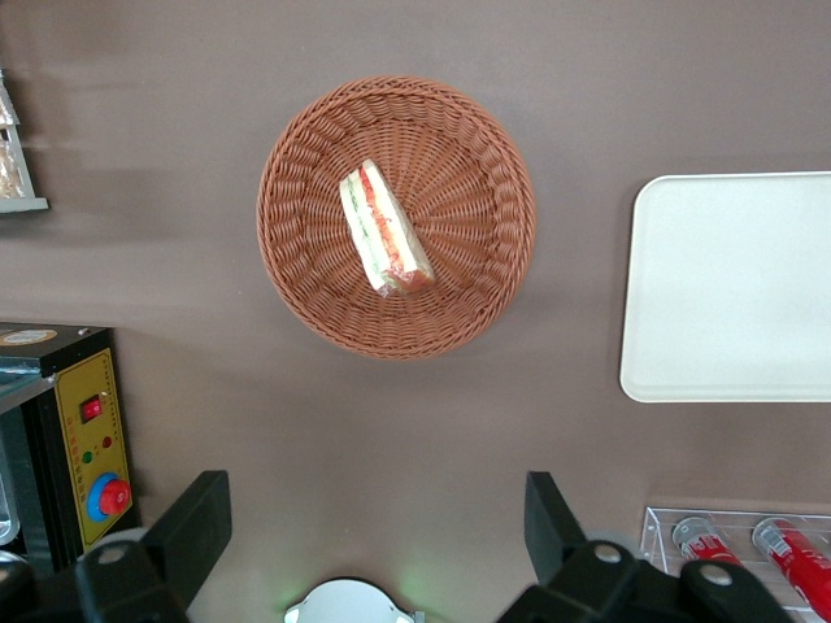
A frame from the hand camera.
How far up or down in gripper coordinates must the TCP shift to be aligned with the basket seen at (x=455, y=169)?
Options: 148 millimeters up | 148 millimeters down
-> 148 millimeters up
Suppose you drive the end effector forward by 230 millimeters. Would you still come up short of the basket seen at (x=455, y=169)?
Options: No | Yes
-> Yes
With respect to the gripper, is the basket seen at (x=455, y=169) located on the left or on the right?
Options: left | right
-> right
